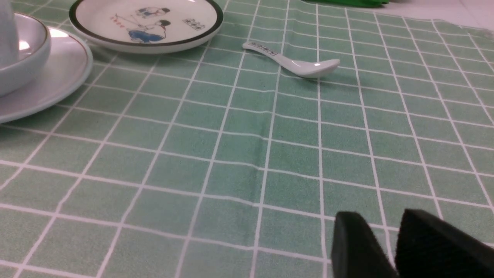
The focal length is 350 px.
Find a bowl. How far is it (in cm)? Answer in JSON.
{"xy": [17, 73], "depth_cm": 29.8}
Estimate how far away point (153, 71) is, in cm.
40.2
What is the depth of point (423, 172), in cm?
33.0
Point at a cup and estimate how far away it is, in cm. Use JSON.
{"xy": [9, 36], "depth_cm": 31.3}
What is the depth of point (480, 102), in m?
0.43
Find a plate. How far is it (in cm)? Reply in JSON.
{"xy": [134, 26], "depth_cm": 46.2}
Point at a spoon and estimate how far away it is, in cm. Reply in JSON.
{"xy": [307, 70], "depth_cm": 41.2}
